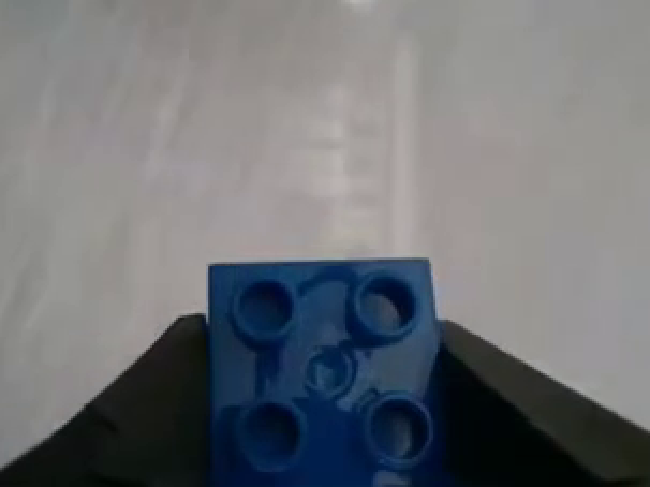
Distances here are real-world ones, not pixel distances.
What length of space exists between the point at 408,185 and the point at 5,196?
95 mm

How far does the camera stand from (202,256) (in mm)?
154

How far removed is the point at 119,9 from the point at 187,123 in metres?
0.040

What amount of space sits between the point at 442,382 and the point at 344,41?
11.9cm

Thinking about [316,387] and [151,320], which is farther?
[151,320]

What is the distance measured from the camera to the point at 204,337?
0.312 feet

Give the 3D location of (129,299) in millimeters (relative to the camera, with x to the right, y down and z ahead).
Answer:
(-42, 12, 146)

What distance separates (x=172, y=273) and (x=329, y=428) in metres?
0.071

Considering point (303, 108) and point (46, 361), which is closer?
point (46, 361)

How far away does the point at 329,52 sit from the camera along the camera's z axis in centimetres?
18.6

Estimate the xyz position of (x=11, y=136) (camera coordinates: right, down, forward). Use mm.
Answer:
(-74, -25, 157)

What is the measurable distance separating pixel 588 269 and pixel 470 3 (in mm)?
83

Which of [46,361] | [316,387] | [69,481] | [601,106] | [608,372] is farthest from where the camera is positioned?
[601,106]

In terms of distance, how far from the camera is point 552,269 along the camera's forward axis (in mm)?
170

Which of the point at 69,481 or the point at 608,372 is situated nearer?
the point at 69,481

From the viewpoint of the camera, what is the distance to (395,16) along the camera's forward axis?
0.196m

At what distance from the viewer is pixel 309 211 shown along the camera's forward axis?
0.538ft

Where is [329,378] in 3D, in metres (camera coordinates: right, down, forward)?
(0.000, 0.018, 0.093)

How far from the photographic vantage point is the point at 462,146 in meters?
0.181

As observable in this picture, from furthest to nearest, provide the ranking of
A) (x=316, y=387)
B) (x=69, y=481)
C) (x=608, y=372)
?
1. (x=608, y=372)
2. (x=316, y=387)
3. (x=69, y=481)

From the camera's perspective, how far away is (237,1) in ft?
0.615

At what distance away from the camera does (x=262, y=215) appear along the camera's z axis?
161mm
